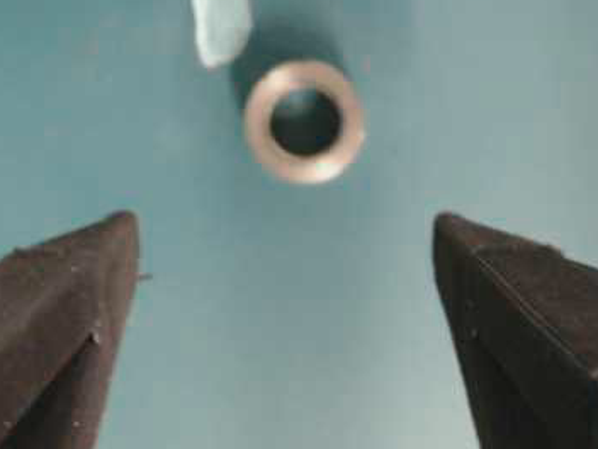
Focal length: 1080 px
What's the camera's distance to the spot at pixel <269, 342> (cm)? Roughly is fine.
25 centimeters
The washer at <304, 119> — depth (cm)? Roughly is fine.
24 centimeters
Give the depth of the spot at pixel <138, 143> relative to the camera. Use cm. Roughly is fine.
24 centimeters
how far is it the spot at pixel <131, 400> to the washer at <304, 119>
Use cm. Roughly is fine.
8 centimeters
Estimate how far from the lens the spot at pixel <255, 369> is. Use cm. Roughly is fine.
25 centimeters
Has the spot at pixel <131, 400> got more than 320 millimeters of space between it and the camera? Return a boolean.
false
